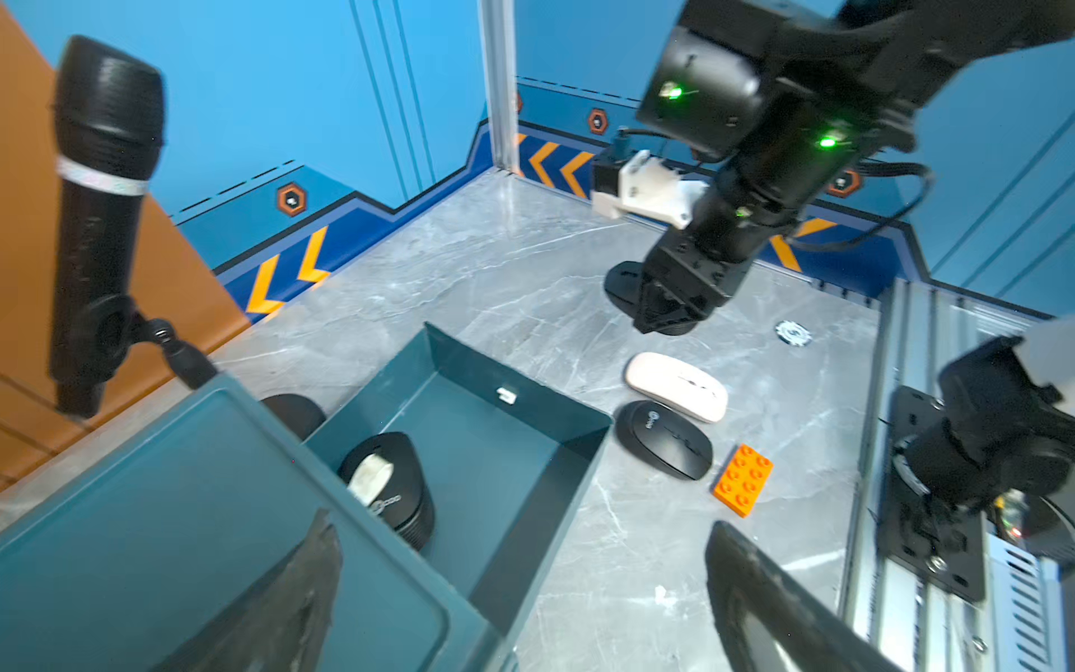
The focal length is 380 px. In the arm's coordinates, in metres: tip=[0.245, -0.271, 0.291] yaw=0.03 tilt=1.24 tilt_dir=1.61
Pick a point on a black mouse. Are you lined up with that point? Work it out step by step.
Black mouse: at (658, 435)
Where the gripper would land if lowered vertically: (535, 663)
Offset right in the picture ~ 0.129 m
Offset up in the picture ~ 0.165 m
Picture right, in the arm's axes = (cos(yaw), sin(yaw)) = (cos(0.03), sin(0.03)) = (1.000, 0.030)
Picture up, in the arm's axes = (-sin(yaw), cos(yaw)) = (-0.030, 1.000)
Move = offset right * picture right + offset up * picture up = 0.129 * (1.000, 0.030) + 0.165 * (-0.030, 1.000) = (0.124, 0.169) m
New position = tip + move = (0.245, -0.271) + (0.124, 0.169) = (0.369, -0.102) m
Distance to move = sqrt(0.124**2 + 0.169**2) = 0.210 m
Lined up (within 0.02 m)? 0.210 >= 0.02, so no
